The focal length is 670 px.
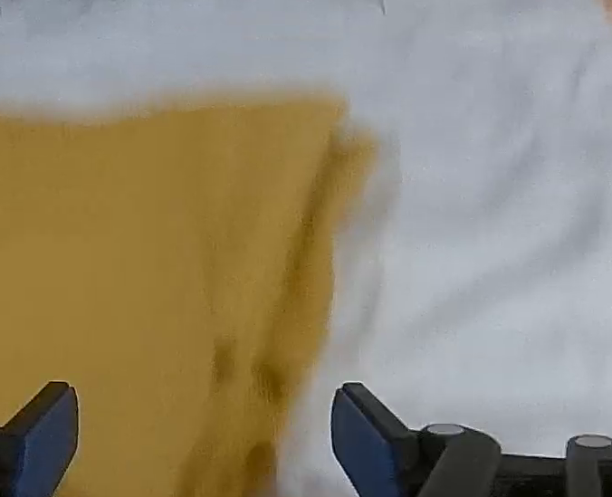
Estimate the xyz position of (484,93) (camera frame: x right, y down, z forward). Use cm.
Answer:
(9.7, -8.1, 34.7)

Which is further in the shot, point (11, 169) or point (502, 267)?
point (11, 169)

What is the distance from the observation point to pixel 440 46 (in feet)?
1.28

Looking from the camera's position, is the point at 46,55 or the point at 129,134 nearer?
the point at 129,134

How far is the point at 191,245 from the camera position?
0.751 ft

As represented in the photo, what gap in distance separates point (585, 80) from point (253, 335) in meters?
0.26

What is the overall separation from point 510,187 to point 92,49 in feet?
1.01

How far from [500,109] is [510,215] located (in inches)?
3.48

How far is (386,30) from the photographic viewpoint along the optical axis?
0.41 metres

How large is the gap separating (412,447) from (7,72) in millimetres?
427

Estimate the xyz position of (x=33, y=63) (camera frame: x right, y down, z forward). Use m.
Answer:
(-0.189, -0.131, 0.436)

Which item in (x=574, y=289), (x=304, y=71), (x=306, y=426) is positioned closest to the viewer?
(x=306, y=426)

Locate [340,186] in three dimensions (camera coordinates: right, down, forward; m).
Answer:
(0.014, -0.025, 0.267)

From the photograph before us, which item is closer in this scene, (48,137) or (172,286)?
(172,286)

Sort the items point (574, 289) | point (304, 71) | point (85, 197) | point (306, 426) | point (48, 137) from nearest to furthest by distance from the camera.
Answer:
point (306, 426) → point (574, 289) → point (85, 197) → point (48, 137) → point (304, 71)

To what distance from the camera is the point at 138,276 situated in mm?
224

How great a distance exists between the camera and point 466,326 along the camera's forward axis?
0.23m

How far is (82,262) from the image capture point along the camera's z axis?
9.21 inches

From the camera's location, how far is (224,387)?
0.19m

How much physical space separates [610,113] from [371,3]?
0.624ft

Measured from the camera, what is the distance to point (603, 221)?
0.844 feet

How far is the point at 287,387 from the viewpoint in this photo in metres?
0.21

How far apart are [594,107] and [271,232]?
8.17 inches
